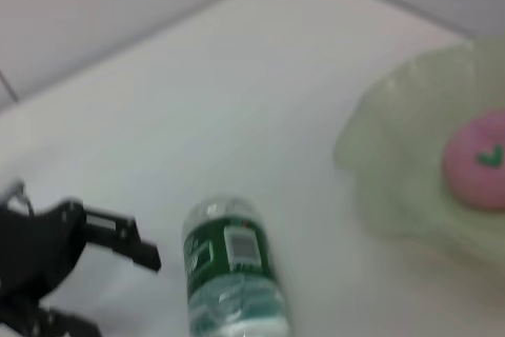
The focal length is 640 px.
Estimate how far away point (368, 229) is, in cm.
44.7
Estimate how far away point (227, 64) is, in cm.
68.3
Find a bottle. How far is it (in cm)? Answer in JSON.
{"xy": [238, 320], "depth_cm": 36.0}
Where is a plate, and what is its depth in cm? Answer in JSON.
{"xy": [390, 169], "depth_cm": 44.2}
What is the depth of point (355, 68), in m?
0.598
